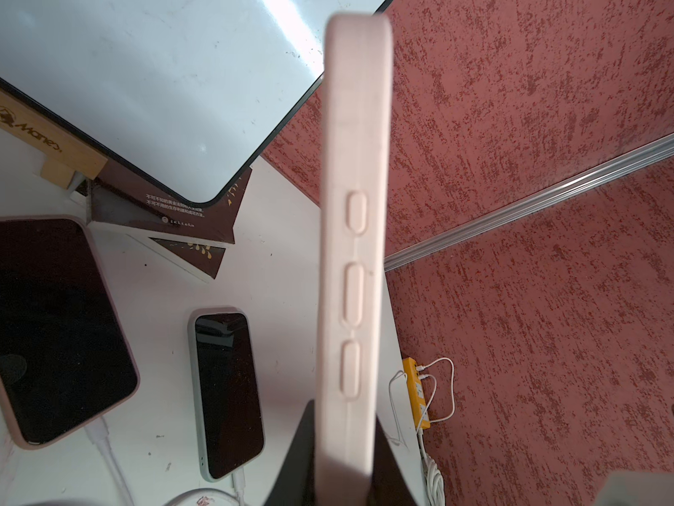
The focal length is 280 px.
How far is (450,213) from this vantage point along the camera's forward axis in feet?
2.65

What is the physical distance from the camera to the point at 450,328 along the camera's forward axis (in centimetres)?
79.7

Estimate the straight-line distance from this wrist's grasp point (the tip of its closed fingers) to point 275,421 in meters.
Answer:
0.31

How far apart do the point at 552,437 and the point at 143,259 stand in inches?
31.88

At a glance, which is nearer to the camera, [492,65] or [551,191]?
[492,65]

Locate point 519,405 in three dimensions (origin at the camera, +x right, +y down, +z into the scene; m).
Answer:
(0.420, 0.328, 0.650)

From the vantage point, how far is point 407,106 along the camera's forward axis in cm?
51.9

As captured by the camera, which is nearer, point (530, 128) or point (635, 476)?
point (635, 476)

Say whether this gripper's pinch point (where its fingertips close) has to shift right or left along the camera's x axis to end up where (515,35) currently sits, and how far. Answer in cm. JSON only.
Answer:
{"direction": "right", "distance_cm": 27.7}

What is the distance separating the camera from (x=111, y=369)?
0.747ft

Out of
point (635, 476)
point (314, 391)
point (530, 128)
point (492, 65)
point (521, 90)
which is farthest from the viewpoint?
point (530, 128)

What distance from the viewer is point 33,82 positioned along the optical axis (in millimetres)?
203

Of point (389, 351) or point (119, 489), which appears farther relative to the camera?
point (389, 351)

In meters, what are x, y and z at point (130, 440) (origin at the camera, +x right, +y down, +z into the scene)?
(-0.167, 0.141, 0.231)

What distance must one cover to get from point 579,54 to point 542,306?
0.50 metres

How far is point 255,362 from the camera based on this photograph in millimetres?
363

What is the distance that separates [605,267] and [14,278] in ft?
3.15

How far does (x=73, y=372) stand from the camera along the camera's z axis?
209 mm

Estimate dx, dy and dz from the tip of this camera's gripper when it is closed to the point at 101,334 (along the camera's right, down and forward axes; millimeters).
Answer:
(-191, 12, 134)

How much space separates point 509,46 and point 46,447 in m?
0.68

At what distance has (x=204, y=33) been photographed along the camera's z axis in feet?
0.74

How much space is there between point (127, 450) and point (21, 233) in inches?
6.85

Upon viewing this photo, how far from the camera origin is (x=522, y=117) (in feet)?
1.85

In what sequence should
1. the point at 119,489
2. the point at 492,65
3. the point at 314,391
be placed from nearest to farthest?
1. the point at 119,489
2. the point at 314,391
3. the point at 492,65

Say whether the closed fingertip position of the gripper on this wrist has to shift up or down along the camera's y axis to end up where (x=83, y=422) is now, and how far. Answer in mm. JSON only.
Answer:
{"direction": "down", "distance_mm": 63}

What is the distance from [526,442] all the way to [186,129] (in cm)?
82.5

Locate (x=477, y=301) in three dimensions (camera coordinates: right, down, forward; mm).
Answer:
(388, 125, 784)
